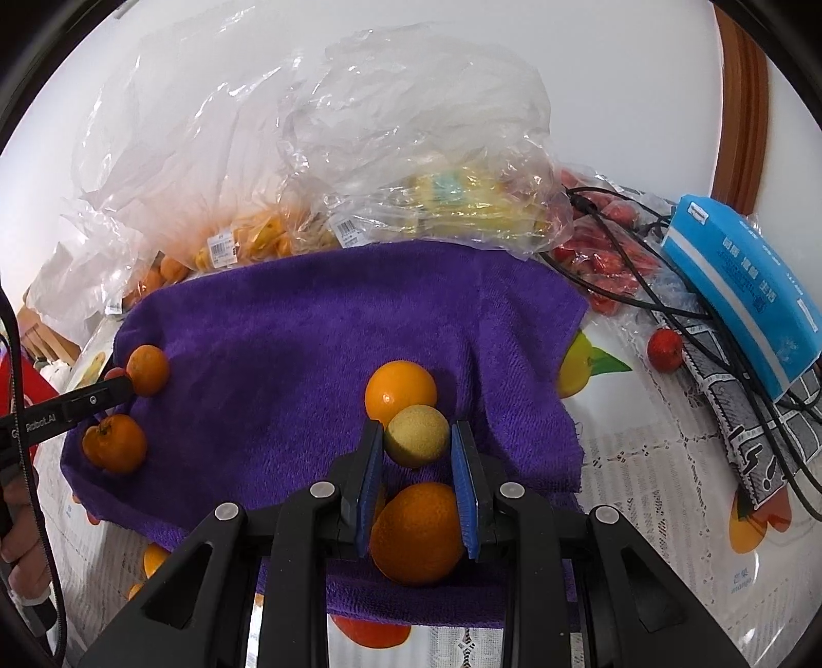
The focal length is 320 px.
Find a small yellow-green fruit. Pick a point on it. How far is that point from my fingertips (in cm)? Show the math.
Where the fingertips would meet: pixel (420, 436), depth ≈ 12.9 cm
Small yellow-green fruit: pixel (416, 442), depth ≈ 11.1 cm
Ahead = object depth − fingertip depth = 11.1 − 12.9 = -1.8 cm
Right of the fingertips ≈ -0.1 cm
Down from the fingertips ≈ -0.3 cm
Distance = √(ahead² + right² + down²) = √((-1.8)² + (-0.1)² + (-0.3)²) = 1.8 cm
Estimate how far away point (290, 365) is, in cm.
19.3
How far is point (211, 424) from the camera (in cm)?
16.8
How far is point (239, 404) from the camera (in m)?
0.176
